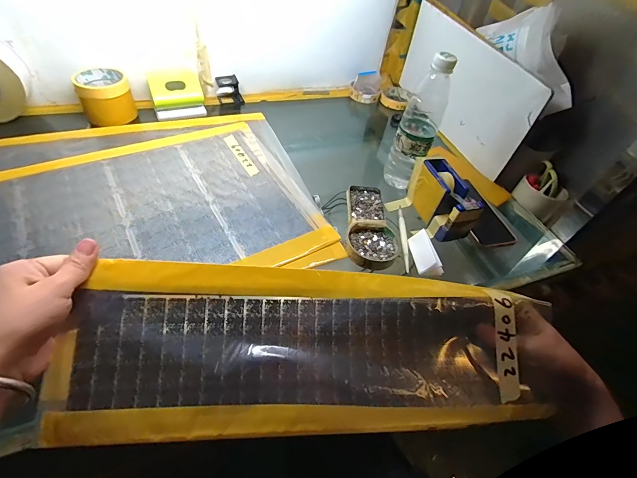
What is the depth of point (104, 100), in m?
0.615
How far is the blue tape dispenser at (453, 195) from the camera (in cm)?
54.5
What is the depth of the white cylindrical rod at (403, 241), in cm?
53.1
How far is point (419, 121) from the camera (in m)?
0.527
